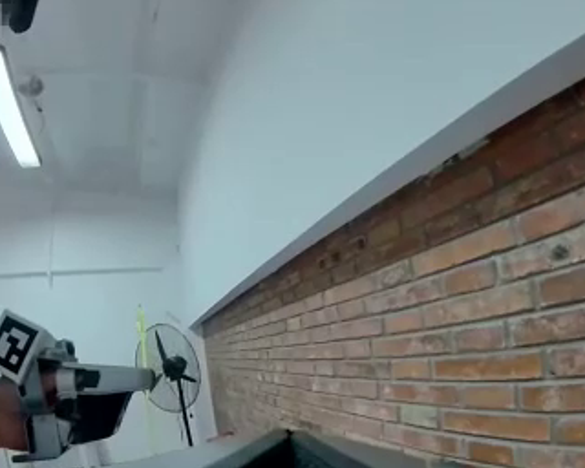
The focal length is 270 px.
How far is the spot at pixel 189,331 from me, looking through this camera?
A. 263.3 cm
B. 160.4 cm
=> A.
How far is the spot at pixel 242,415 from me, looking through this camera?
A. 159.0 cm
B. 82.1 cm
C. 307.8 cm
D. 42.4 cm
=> A.
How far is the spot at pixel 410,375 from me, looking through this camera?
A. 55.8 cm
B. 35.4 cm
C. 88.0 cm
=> A.
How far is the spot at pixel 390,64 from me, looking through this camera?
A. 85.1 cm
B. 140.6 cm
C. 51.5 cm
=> C.
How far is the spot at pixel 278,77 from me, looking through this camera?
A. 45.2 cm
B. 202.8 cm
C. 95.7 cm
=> C.
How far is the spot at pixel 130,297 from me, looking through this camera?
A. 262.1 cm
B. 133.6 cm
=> A.
